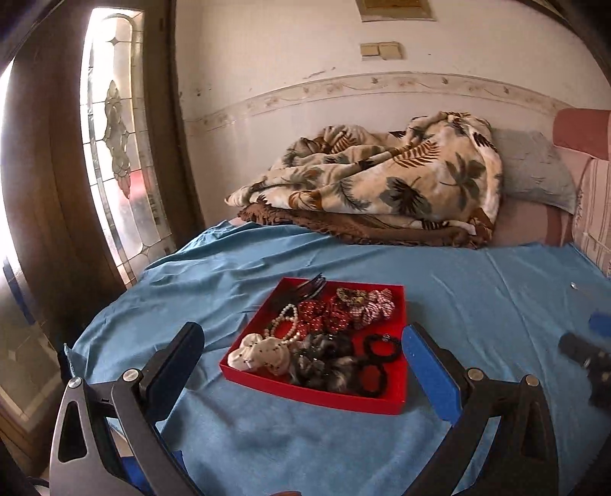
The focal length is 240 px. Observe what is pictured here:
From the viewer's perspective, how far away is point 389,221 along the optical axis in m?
0.616

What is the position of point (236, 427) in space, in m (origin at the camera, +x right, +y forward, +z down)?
(-0.078, 0.212, 0.201)

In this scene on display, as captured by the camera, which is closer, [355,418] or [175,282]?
[355,418]

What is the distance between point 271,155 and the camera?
1.021 m

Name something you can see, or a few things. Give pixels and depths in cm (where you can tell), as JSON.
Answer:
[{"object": "pearl bracelet", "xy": [288, 324]}, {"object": "blue cloth", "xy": [477, 305], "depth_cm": 35.0}, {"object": "leaf-patterned blanket", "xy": [382, 179], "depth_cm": 59.0}, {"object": "grey pillow", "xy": [530, 168]}, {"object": "red tray", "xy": [305, 393], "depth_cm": 23.6}, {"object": "glass-panelled door", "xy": [114, 152]}]

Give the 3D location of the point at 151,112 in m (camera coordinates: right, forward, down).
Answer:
(-0.751, 0.816, -0.708)

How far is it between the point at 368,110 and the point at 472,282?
75.1 cm

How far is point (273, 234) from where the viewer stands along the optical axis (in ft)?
2.386

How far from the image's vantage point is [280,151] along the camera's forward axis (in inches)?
39.38

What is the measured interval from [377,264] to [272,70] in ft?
3.214

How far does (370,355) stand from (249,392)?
174 millimetres

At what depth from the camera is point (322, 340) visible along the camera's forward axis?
278 millimetres

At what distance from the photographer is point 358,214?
2.193 ft

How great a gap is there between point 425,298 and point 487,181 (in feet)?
1.303

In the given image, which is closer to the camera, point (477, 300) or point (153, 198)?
point (477, 300)

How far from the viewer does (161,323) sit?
405 mm

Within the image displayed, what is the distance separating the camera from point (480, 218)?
20.75 inches

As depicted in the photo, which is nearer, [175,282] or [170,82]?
[175,282]
